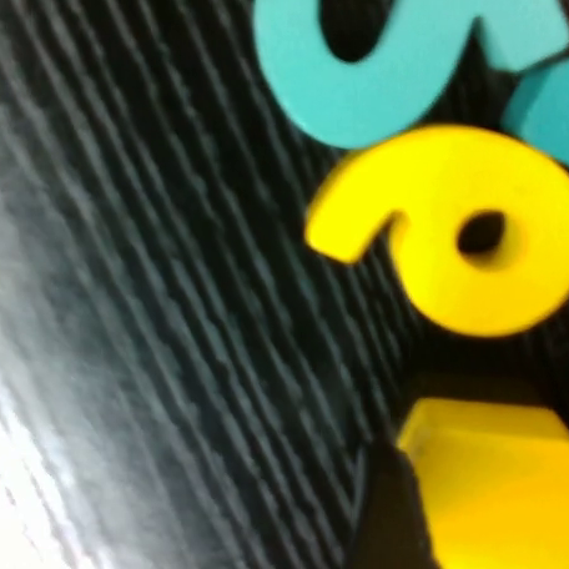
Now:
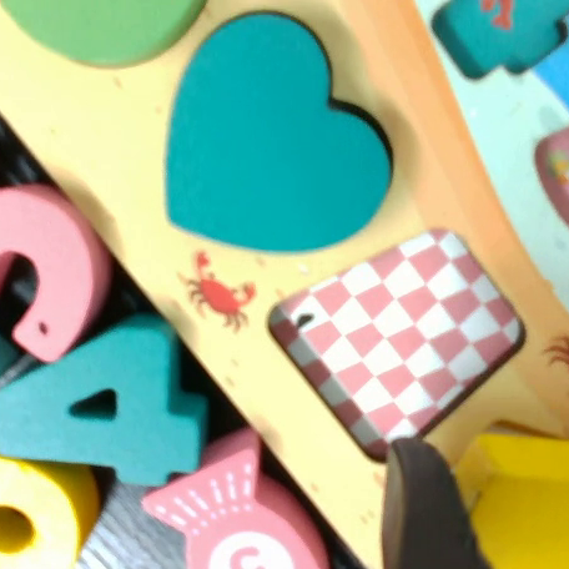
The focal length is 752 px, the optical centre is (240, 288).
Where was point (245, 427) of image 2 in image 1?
out of view
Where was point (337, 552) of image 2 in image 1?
out of view
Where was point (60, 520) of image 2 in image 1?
[561, 246]
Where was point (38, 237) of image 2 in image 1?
out of view
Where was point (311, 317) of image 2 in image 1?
out of view
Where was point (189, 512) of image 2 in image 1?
out of view
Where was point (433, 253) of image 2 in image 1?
out of view
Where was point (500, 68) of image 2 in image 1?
out of view
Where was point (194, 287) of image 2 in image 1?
out of view
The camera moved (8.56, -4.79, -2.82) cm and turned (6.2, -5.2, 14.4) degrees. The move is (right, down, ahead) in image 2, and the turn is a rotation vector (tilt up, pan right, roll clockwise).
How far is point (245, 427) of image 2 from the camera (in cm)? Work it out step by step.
Same point in image 1: out of view, so can't triangulate
Depth by eye ≈ 13.8 cm
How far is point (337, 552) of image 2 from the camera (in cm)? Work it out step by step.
Same point in image 1: out of view, so can't triangulate
Depth by eye ≈ 14.3 cm
